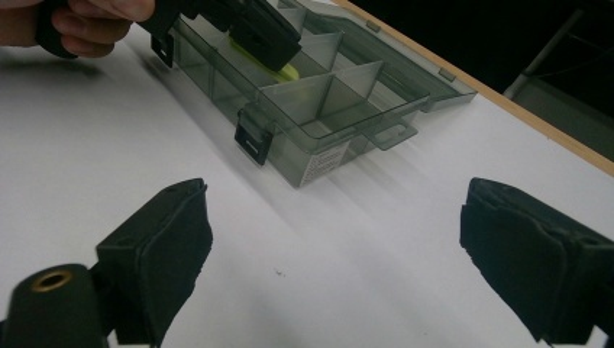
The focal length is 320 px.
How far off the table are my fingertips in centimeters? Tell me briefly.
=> The tips are 6.2 centimetres up.
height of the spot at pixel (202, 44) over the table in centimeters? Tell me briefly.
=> Its height is 4.0 centimetres.
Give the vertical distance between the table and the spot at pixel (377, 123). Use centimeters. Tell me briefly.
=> Its height is 3.7 centimetres.
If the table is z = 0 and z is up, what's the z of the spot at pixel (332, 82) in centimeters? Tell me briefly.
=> It's 3.6 centimetres up.
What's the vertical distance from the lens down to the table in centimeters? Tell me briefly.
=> The camera is at 14.3 centimetres.
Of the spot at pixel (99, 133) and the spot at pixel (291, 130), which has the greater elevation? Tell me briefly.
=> It's the spot at pixel (291, 130).
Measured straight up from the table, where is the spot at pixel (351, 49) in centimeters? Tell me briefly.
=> Its height is 3.4 centimetres.
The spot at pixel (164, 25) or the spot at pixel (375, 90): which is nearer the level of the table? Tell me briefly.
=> The spot at pixel (375, 90) is lower.
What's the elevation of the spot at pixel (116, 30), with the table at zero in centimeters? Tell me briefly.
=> It's 3.6 centimetres up.
